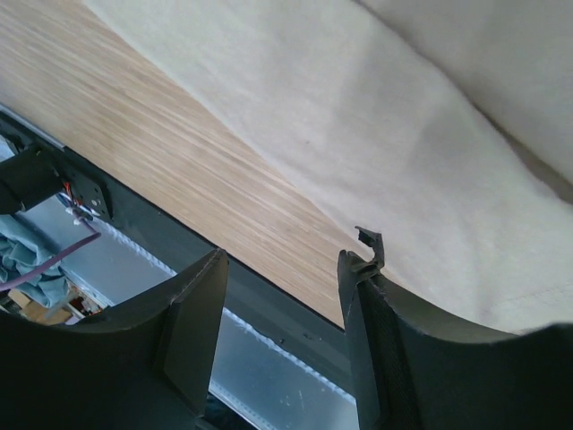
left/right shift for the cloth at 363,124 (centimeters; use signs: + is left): -4.3
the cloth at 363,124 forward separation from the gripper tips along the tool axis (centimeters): 7.7
